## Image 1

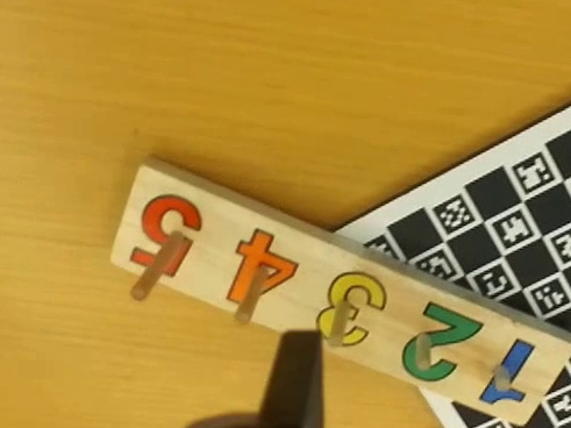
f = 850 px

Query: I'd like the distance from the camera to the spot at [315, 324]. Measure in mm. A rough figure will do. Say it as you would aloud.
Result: four hundred millimetres
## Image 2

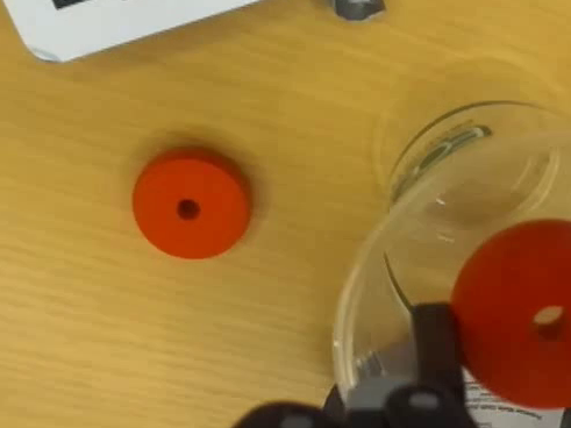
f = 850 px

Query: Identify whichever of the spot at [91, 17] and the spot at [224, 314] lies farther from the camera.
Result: the spot at [224, 314]
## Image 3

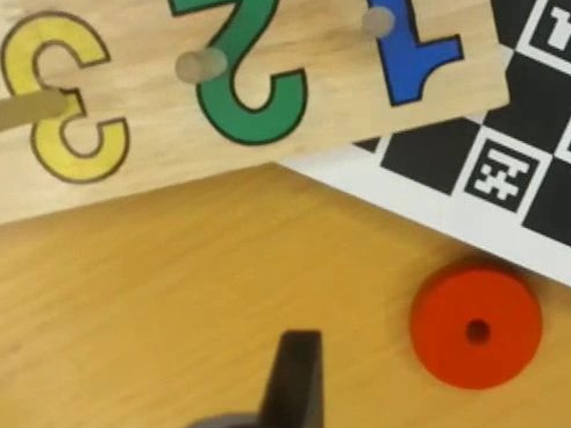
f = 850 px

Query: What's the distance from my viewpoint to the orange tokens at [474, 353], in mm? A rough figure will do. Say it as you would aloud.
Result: two hundred thirty-three millimetres
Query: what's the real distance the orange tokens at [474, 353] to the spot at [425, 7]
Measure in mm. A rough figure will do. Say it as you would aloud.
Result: ninety-six millimetres
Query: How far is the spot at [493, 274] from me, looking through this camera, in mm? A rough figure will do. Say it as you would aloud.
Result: two hundred twenty-seven millimetres
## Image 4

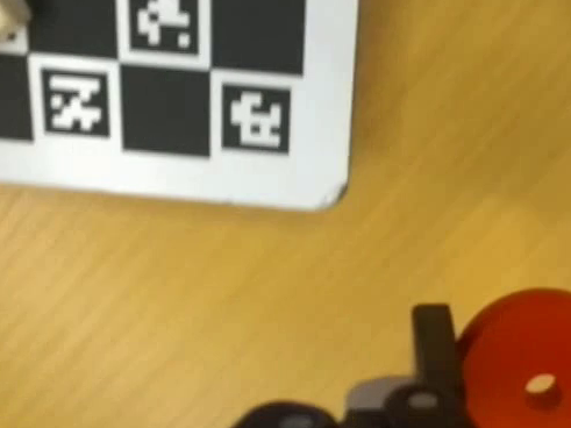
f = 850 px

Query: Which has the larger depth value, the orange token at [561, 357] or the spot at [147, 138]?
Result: the spot at [147, 138]
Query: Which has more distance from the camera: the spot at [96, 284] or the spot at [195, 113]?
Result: the spot at [96, 284]
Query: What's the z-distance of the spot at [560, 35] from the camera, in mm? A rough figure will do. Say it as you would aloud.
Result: one hundred ninety-three millimetres
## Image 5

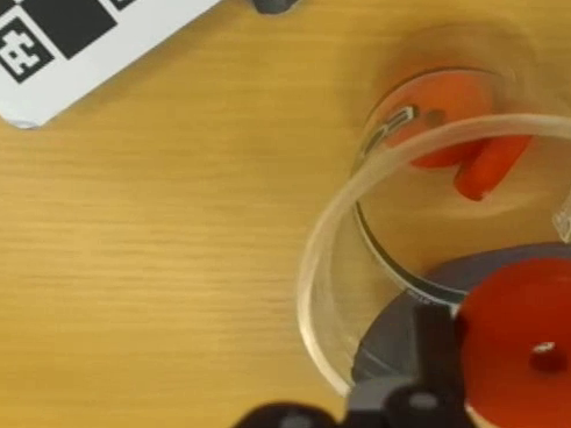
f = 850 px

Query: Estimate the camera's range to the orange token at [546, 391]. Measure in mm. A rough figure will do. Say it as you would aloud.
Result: one hundred fifty-nine millimetres
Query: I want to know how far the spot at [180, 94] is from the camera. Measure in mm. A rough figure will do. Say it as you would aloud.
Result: two hundred ninety millimetres
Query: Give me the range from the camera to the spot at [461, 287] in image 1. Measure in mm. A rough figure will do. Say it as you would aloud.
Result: three hundred ninety millimetres
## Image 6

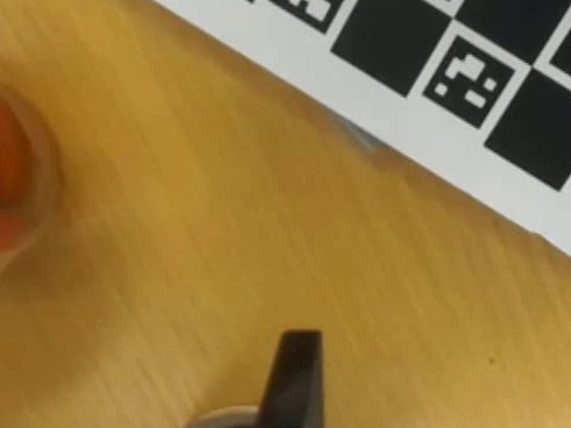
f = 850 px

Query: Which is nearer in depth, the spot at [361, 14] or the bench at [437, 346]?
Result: the spot at [361, 14]
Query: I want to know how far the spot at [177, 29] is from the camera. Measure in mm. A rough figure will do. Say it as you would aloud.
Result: two hundred twenty-three millimetres
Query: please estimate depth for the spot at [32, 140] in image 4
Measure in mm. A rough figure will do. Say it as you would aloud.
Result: one hundred ninety-nine millimetres
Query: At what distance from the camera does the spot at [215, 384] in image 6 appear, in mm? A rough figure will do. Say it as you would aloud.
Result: two hundred fifty millimetres
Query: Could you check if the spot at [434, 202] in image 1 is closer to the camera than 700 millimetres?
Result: yes
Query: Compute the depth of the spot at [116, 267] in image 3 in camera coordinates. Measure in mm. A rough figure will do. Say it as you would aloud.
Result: two hundred forty-seven millimetres
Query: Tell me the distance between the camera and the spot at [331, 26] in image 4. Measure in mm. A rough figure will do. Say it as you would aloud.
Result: one hundred seventy-eight millimetres
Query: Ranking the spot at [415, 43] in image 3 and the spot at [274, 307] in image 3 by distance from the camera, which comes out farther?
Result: the spot at [274, 307] in image 3
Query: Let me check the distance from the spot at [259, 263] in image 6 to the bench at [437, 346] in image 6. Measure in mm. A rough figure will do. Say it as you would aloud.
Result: fifty-three millimetres
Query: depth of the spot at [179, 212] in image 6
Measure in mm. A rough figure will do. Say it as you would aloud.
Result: two hundred thirty-seven millimetres
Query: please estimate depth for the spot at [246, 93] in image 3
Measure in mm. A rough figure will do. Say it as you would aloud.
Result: two hundred eight millimetres
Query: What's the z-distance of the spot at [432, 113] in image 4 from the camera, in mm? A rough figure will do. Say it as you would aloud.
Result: two hundred two millimetres
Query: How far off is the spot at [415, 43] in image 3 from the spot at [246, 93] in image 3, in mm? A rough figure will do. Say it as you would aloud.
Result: forty-two millimetres
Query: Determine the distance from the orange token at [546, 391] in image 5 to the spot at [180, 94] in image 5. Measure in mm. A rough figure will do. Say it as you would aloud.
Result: one hundred seventy-two millimetres
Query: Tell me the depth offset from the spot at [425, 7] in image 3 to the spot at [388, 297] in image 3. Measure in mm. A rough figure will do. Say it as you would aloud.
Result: forty-five millimetres
